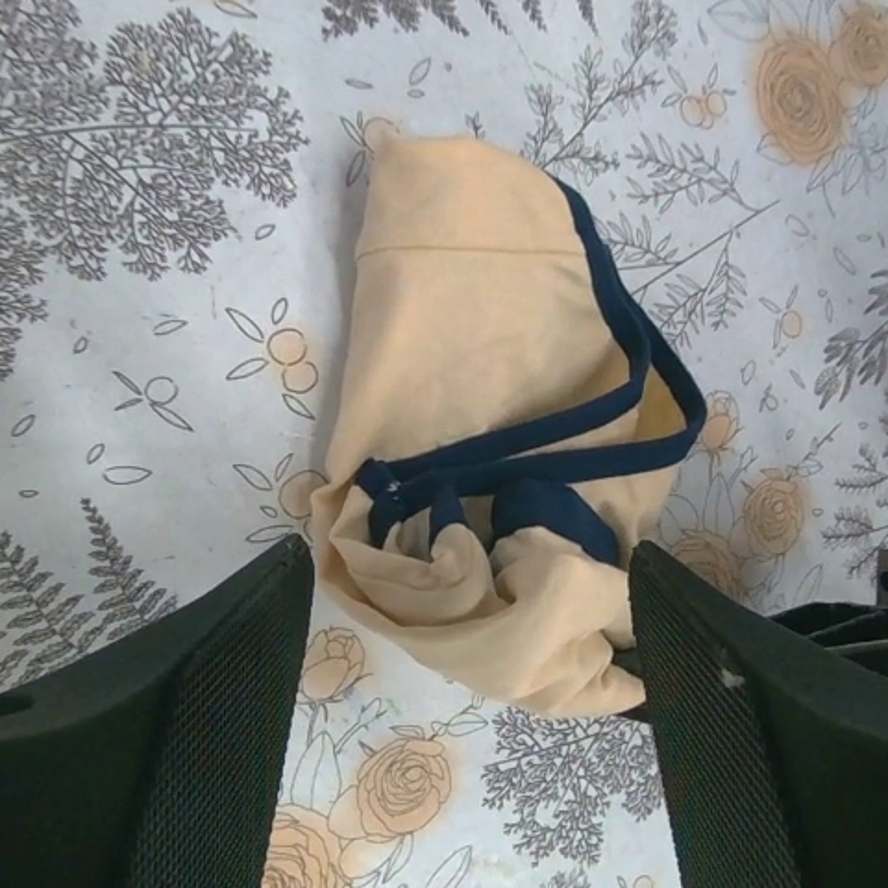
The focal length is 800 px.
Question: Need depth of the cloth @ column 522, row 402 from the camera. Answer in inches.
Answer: Estimated at 8.1 inches.

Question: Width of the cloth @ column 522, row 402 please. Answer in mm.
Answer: Looks like 88 millimeters.

